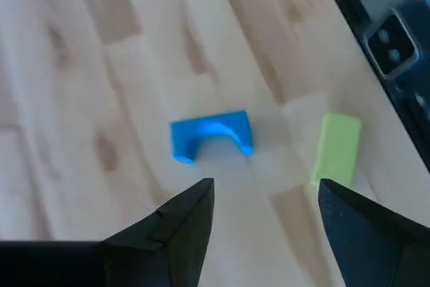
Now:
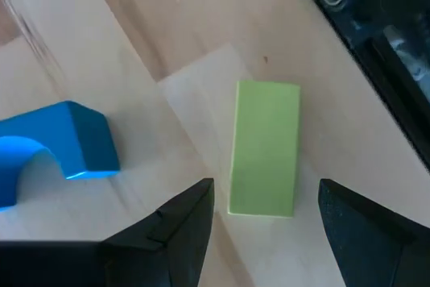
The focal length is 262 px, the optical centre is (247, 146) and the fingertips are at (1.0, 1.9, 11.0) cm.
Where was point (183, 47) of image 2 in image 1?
[295, 88]
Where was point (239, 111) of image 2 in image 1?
[326, 129]
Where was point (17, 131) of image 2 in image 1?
[222, 123]
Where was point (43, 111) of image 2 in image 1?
[234, 115]
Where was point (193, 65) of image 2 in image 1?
[299, 99]
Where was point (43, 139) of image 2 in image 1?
[234, 129]
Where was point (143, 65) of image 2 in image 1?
[271, 95]
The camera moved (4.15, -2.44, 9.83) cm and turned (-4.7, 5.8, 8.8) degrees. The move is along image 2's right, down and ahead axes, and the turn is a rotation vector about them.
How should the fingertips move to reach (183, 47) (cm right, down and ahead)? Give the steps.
In image 1: (295, 88)
Lens distortion: small
Without the rotation = (295, 88) rotated by (4.7, -5.8, -8.8) degrees = (258, 61)
Parallax in x = 258 - 183 = 75 px
Pixels from centre = 258 - 247 = 11 px
Depth = (focal length · move right - pixels from centre · move ahead) / parallax = (262 · 4.15 - 11 · 9.83) / 75 = (1087.3 - 108.13) / 75 = 979.17 / 75 = 13.1 cm
Right of the camera = (x - centre x) · depth / focal length = (183 - 247) · 13.1 / 262 = -3.2 cm
Down from the camera = (y - centre y) · depth / focal length = (47 - 146) · 13.1 / 262 = -4.9 cm
Offset = (right, down, depth) - fingertips = (-3.2, -4.9, 13.1) - (1.0, 1.9, 11.0) = (-4.2, -6.8, 2.1) cm
If I closed now, would that point be between the fingertips? no
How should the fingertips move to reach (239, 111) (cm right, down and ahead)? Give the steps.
In image 1: (326, 129)
Lens distortion: small
Without the rotation = (326, 129) rotated by (4.7, -5.8, -8.8) degrees = (293, 98)
Parallax in x = 293 - 239 = 54 px
Pixels from centre = 293 - 247 = 46 px
Depth = (focal length · move right - pixels from centre · move ahead) / parallax = (262 · 4.15 - 46 · 9.83) / 54 = (1087.3 - 452.18) / 54 = 635.12 / 54 = 11.8 cm
Right of the camera = (x - centre x) · depth / focal length = (239 - 247) · 11.8 / 262 = -0.4 cm
Down from the camera = (y - centre y) · depth / focal length = (111 - 146) · 11.8 / 262 = -1.6 cm
Offset = (right, down, depth) - fingertips = (-0.4, -1.6, 11.8) - (1.0, 1.9, 11.0) = (-1.4, -3.5, 0.8) cm
If I closed now, would that point be between the fingertips? no
